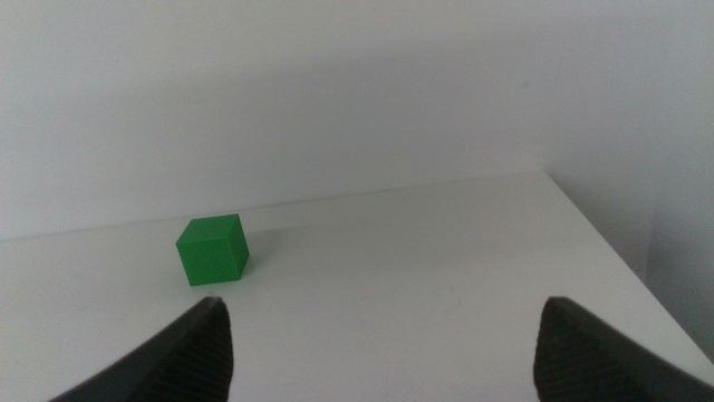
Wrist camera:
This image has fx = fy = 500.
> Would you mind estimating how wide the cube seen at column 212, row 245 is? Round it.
7 cm
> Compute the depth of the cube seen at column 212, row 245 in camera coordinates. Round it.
The camera is 49 cm from the cube seen at column 212, row 245.
